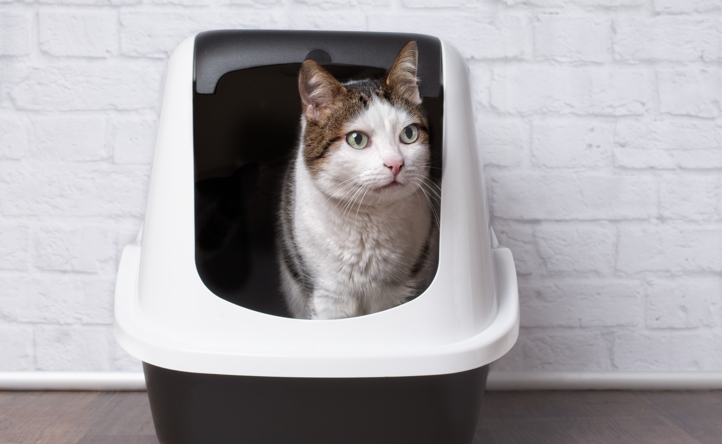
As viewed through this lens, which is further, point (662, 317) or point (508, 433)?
point (662, 317)

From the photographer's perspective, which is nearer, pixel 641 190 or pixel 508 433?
pixel 508 433

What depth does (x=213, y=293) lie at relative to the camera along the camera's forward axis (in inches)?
29.6

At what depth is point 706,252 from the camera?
1199 millimetres

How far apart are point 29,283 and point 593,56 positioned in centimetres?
117

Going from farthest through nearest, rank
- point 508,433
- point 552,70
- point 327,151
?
point 552,70 → point 508,433 → point 327,151

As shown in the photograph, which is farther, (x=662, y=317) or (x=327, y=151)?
(x=662, y=317)

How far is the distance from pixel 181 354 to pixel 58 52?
763 millimetres

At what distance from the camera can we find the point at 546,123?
119 cm

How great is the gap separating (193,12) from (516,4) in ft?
2.01

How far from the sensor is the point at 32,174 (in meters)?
1.22

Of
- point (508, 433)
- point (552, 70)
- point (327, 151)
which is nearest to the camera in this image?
point (327, 151)

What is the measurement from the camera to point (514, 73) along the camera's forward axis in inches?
46.5

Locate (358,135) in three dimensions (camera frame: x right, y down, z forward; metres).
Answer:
(0.00, -0.11, 0.77)

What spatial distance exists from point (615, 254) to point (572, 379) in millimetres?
258

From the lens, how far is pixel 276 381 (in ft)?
2.38

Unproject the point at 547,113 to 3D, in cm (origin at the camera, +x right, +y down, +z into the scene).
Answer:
(36, -21, 118)

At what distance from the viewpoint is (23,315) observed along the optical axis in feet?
4.09

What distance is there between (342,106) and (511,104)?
515mm

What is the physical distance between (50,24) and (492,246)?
36.2 inches

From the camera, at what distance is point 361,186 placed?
755mm

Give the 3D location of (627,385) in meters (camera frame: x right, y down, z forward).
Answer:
(0.51, 0.31, 1.18)

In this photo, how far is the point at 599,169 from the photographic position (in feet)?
3.90
